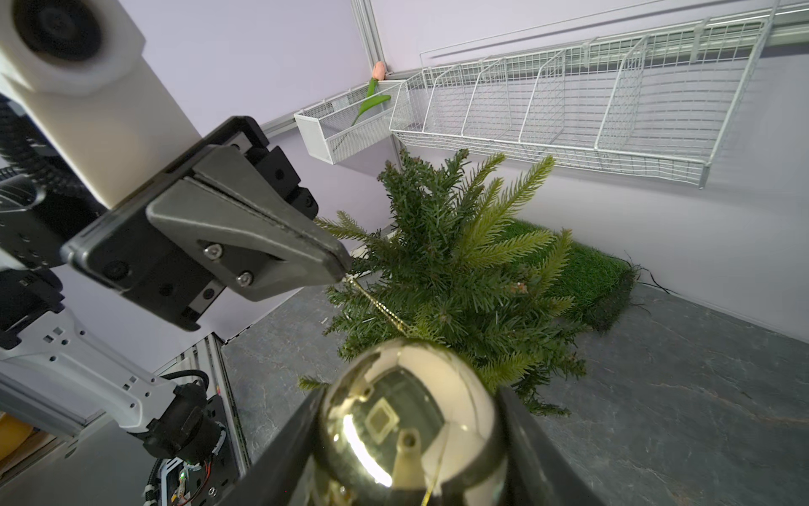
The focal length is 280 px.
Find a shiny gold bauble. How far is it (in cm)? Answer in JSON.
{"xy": [411, 441], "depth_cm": 6.6}
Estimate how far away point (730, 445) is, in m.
0.35
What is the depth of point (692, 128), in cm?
39.1
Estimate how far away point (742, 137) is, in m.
0.36
